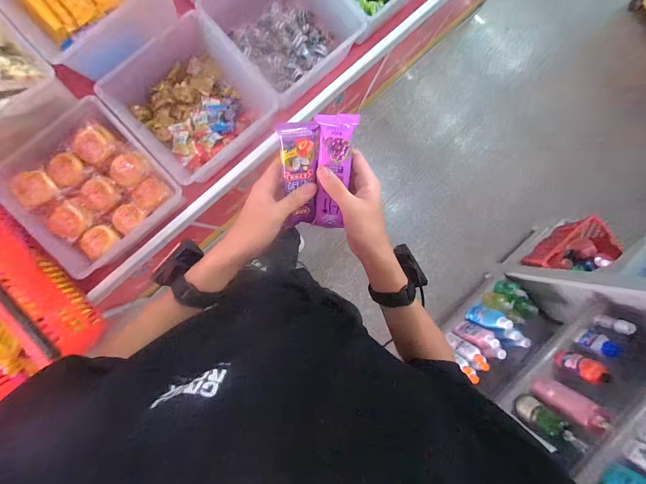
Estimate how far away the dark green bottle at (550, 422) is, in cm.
98.6
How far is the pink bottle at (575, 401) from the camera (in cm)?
100.2
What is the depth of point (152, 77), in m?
0.677
